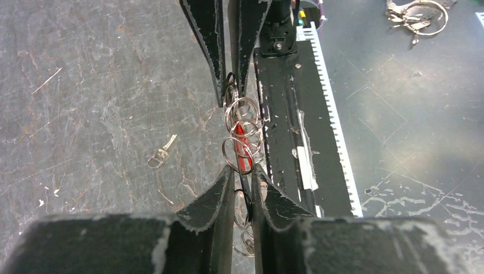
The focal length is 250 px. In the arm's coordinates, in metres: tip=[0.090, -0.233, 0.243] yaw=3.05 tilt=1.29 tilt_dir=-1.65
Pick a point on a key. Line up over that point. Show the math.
Key: at (160, 155)
Spot straight below the gripper: (252, 212)
Error right in the picture ~ -0.146 m
Error up in the picture ~ 0.089 m
Picture right, in the arm's axes = (cos(yaw), sin(yaw)) = (cos(3.05), sin(3.05)) = (-0.996, 0.091)
Picture up, in the arm's axes = (-sin(yaw), cos(yaw)) = (-0.091, -0.996)
Move = error right * picture right + error up * picture up = -0.146 * (-0.996, 0.091) + 0.089 * (-0.091, -0.996) = (0.137, -0.102) m
Goal = tip + move = (0.090, -0.233) + (0.137, -0.102) = (0.227, -0.335) m
Distance to move = sqrt(0.137**2 + (-0.102)**2) = 0.171 m
Lined up before the move (within 0.02 m)? 0.171 >= 0.02, so no
